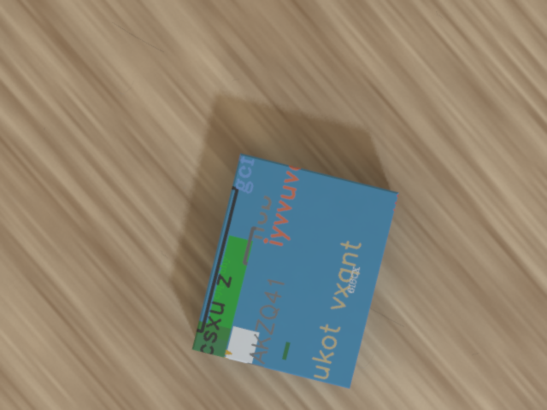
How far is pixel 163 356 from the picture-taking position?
17.18 inches

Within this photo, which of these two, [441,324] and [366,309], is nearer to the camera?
[366,309]

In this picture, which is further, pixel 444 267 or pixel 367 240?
pixel 444 267

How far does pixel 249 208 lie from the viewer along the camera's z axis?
1.343 feet

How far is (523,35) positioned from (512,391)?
0.530 feet

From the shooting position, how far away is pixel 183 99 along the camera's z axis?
435 mm

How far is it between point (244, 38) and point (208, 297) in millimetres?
118

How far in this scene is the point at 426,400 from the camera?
43.7 cm

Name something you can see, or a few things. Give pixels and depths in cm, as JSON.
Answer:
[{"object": "box", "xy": [295, 271], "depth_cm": 41.0}]

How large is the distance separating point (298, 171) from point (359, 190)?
0.027 metres

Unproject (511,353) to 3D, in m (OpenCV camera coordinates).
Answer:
(0.108, 0.067, 0.436)

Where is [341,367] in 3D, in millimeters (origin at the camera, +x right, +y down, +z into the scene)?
(29, 69, 410)

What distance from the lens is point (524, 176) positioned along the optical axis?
435 mm

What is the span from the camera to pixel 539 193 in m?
0.435

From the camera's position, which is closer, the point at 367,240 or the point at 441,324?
the point at 367,240

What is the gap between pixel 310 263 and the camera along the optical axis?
41.0cm

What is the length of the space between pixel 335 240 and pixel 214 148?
7.2 cm

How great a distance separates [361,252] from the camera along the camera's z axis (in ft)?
1.344
